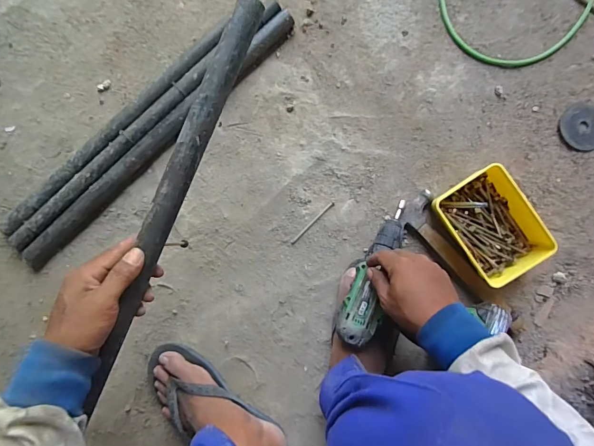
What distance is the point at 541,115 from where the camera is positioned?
0.60 m

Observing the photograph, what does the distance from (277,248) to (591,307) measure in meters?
0.50

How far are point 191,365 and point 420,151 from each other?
507mm

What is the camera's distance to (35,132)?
689mm

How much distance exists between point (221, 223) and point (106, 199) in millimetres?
199

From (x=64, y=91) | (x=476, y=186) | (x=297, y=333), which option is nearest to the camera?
(x=476, y=186)

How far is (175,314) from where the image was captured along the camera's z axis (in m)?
0.65

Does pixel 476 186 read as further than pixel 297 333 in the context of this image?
No

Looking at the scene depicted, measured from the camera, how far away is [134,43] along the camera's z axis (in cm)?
68.7

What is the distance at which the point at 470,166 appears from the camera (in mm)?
612

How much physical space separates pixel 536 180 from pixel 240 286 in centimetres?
51.4

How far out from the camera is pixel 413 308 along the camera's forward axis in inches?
16.89

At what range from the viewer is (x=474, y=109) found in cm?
61.4

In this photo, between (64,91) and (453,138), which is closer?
(453,138)

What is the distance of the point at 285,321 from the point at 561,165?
0.52 metres

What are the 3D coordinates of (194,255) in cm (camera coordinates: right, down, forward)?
(-17.1, 5.4, 64.7)

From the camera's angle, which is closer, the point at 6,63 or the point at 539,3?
the point at 539,3

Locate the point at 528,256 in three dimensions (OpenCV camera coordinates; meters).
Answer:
(0.350, 0.051, 0.559)

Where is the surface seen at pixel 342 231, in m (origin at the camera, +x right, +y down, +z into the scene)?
(0.076, 0.015, 0.631)

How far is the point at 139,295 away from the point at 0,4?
2.145 feet

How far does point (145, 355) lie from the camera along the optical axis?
64.8 cm

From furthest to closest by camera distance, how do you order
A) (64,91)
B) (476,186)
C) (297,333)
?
(64,91), (297,333), (476,186)

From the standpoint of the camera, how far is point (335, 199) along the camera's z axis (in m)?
0.64
